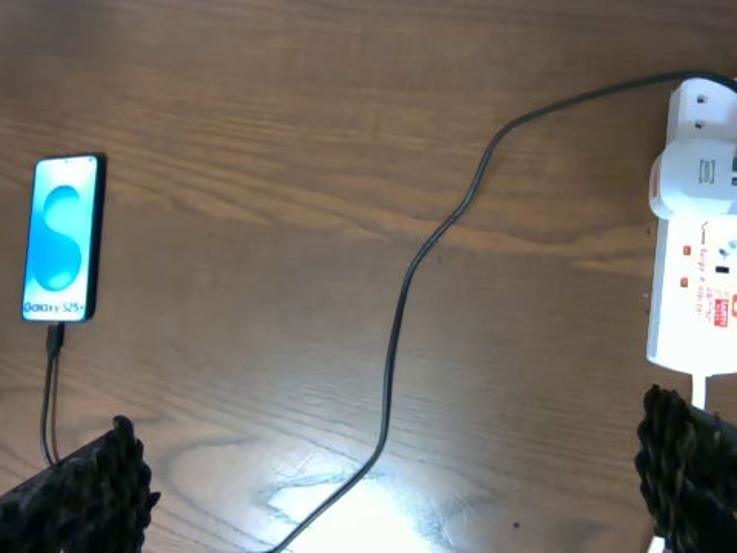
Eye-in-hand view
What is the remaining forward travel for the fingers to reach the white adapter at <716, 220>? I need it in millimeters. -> 250 mm
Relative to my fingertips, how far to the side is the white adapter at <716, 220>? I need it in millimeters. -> Right by 229 mm
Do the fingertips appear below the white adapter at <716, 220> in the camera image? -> Yes
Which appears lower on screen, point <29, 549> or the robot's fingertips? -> Point <29, 549>
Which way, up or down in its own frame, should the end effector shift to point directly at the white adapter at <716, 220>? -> Down
